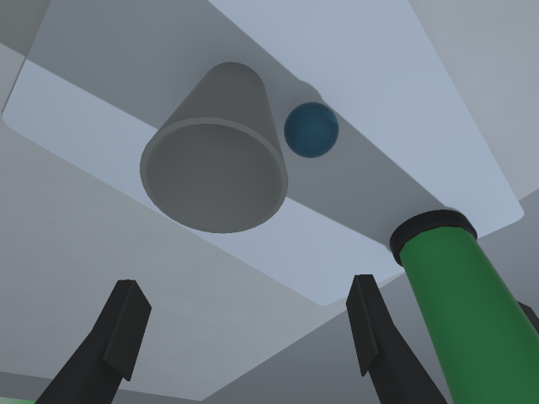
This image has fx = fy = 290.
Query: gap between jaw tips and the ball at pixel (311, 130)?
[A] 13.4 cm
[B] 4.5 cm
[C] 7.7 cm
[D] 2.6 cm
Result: [A] 13.4 cm
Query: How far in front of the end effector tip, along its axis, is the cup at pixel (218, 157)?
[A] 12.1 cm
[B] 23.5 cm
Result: [A] 12.1 cm
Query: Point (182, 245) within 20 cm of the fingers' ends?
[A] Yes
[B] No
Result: [B] No
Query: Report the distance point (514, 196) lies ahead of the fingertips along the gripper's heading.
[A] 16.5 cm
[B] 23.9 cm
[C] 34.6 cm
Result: [A] 16.5 cm
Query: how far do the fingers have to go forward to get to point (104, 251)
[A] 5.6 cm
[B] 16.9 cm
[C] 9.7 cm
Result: [B] 16.9 cm
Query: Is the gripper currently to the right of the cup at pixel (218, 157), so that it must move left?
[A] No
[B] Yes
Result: [B] Yes
